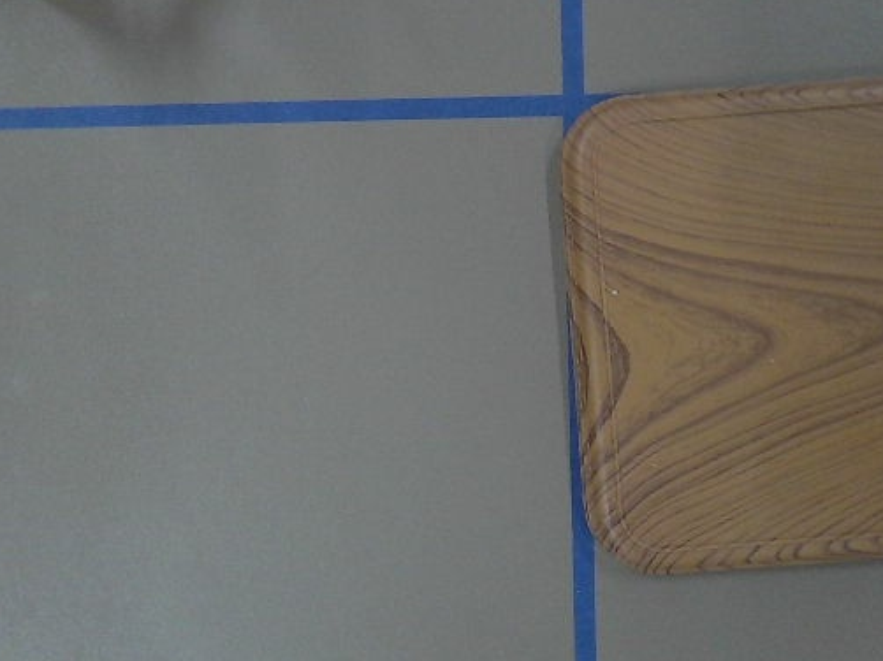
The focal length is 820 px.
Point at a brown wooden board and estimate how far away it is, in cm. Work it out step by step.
Location: (792, 254)
Endpoints: (784, 88), (817, 561)
Apparent span = √((817 - 784)² + (561 - 88)²) = 474 px
Real span ≈ 21.2 cm
Distance from the camera = focal length × real span / apparent span = 820 × 21.2 / 474 = 36.7 cm
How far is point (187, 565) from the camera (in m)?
0.381
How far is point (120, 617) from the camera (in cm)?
38.2
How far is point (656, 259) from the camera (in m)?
0.366
